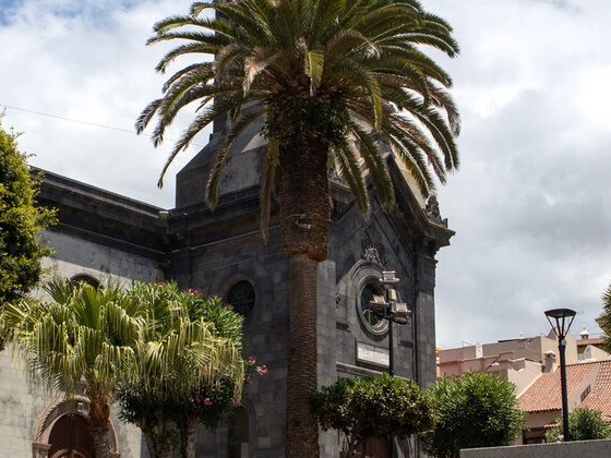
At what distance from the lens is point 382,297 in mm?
28819

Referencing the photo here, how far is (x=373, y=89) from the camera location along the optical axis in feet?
62.0

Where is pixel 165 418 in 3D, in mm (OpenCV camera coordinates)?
(-2528, 3391, 18796)

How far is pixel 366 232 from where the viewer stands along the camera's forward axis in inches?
1129

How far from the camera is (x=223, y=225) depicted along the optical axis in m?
27.8

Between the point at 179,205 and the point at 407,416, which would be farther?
the point at 179,205

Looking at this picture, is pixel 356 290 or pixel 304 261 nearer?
pixel 304 261

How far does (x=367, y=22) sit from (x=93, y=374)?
8.50 metres

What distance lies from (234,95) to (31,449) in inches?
381

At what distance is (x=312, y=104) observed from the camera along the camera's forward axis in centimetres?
1989

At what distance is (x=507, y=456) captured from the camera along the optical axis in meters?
9.82

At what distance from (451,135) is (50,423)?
1138cm

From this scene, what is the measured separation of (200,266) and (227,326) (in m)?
8.32

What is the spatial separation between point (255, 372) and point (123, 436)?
3.67 meters

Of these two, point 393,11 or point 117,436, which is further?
point 117,436

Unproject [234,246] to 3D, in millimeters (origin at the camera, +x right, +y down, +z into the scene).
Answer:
(-1896, 467, 27502)

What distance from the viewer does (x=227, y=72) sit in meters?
20.8

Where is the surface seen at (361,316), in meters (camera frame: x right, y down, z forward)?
(1.42, 2.28, 27.90)

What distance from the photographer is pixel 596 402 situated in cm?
4558

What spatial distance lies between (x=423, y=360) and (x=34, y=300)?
13.5 m

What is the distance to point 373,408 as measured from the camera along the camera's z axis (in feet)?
68.5
